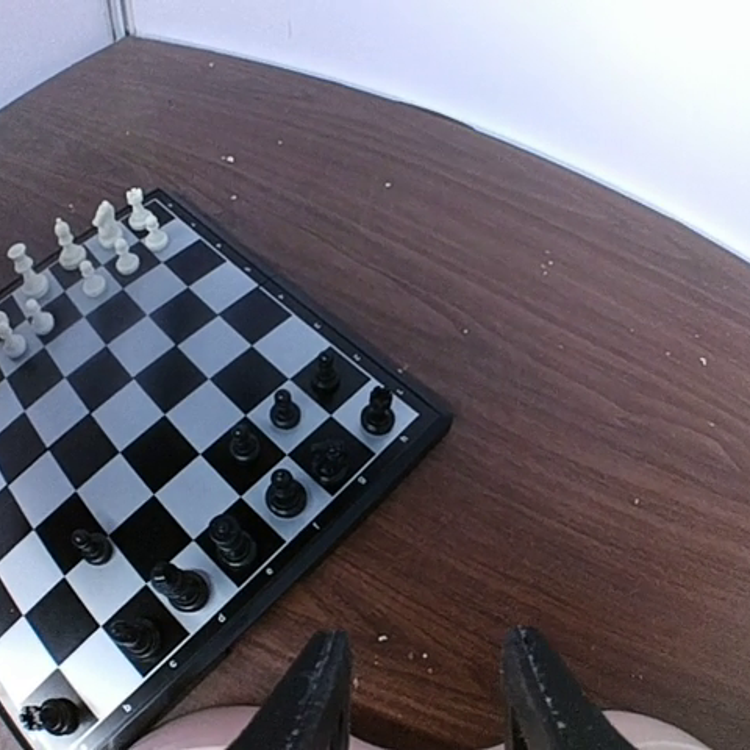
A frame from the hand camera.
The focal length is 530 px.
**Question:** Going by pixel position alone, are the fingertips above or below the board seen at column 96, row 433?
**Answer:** below

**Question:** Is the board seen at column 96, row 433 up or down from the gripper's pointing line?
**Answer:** down

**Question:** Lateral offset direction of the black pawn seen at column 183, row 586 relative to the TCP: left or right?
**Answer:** left

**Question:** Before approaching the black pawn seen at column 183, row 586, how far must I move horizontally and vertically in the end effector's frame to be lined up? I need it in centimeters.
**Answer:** left: 10.5 centimeters, down: 8.0 centimeters

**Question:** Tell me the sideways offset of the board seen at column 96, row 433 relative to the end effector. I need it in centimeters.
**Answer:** left: 17.3 centimeters

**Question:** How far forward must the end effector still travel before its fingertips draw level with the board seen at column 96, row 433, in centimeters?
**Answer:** 14.8 centimeters

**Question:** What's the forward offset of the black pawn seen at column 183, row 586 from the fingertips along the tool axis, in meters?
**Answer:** 0.086 meters

